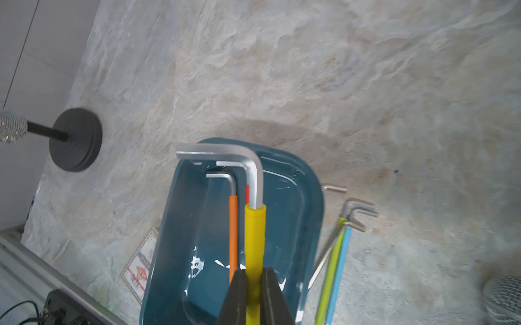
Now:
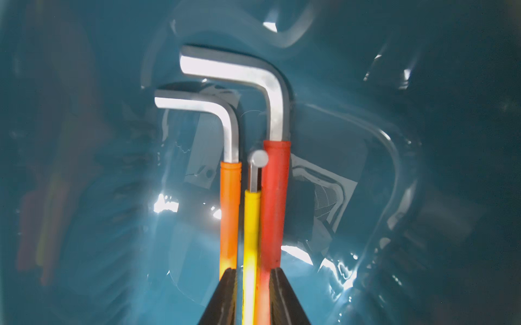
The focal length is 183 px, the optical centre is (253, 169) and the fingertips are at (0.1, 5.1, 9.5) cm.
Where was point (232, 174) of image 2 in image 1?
[233, 200]
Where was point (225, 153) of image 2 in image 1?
[231, 191]
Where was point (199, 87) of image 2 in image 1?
[221, 168]
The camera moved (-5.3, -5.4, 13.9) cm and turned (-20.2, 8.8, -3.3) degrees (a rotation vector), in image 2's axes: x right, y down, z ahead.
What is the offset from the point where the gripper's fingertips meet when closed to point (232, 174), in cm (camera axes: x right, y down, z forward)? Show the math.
In image 1: (233, 200)
Lens distortion: small, but non-square pixels can throw off triangulation
Estimated depth: about 9.2 cm
Right of the camera = (x - centre x) * depth / focal length = (232 - 253) * 9.2 / 183 = -1.1 cm
Down from the camera = (y - centre y) * depth / focal length = (174 - 169) * 9.2 / 183 = 0.3 cm
Offset = (right, down, depth) - fingertips = (-1.1, 0.3, 9.2) - (0.1, 5.1, 9.5) = (-1.2, -4.8, -0.3) cm
If I closed now, would that point be between the fingertips? no
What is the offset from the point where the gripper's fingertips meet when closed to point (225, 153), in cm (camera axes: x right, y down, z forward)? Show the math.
In image 1: (231, 191)
Lens distortion: small, but non-square pixels can throw off triangulation
Estimated depth: about 9.3 cm
Right of the camera = (x - centre x) * depth / focal length = (225 - 253) * 9.3 / 183 = -1.4 cm
Down from the camera = (y - centre y) * depth / focal length = (153 - 169) * 9.3 / 183 = -0.8 cm
Offset = (right, down, depth) - fingertips = (-1.4, -0.8, 9.3) - (0.1, 5.1, 9.5) = (-1.5, -5.9, -0.2) cm
If I closed now, would that point be between the fingertips? no
